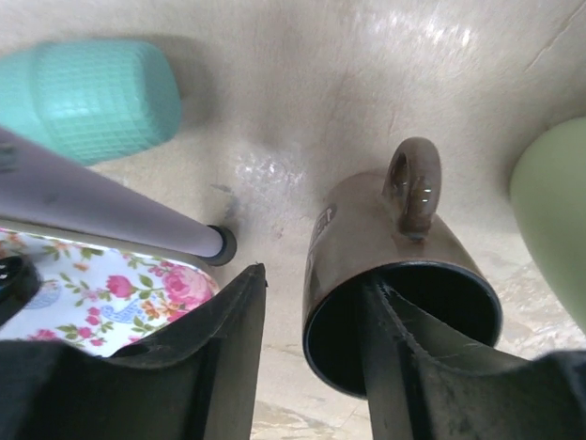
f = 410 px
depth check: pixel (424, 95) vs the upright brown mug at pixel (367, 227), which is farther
Pixel (424, 95).

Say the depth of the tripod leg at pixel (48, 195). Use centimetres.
7 cm.

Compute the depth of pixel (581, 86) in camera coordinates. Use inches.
Its depth is about 7 in.

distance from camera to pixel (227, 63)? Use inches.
7 in.

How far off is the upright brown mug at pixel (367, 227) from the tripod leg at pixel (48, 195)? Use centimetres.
Looks like 9 cm.

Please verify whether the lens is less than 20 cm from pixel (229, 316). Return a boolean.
True

